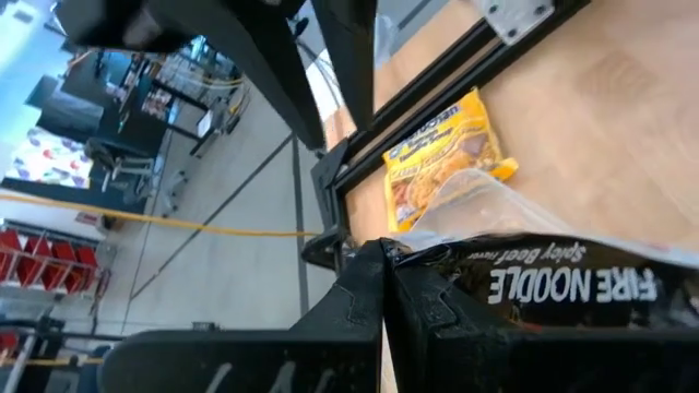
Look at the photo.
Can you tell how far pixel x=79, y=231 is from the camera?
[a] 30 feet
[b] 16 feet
b
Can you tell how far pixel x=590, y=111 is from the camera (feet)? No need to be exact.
1 foot.
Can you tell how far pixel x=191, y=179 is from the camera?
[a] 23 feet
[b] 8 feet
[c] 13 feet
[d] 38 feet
c
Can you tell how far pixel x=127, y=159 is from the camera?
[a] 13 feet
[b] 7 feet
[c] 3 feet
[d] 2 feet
a
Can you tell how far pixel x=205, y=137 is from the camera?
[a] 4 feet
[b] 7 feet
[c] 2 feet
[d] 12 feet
d
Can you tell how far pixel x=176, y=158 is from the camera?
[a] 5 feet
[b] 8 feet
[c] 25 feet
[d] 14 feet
d
